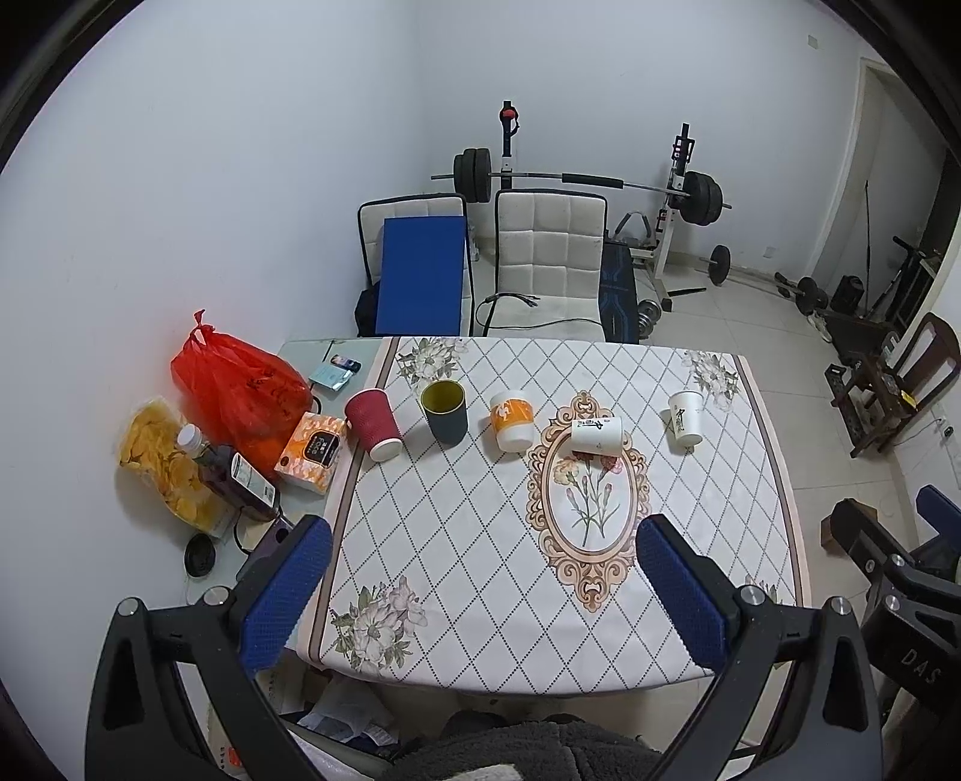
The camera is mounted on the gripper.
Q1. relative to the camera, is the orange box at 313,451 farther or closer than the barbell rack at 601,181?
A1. closer

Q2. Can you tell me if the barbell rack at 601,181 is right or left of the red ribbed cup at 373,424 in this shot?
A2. right

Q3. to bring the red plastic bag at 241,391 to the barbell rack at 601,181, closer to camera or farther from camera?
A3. farther

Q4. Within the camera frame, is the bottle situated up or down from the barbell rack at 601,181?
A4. down

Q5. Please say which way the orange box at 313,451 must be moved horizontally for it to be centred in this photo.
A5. right

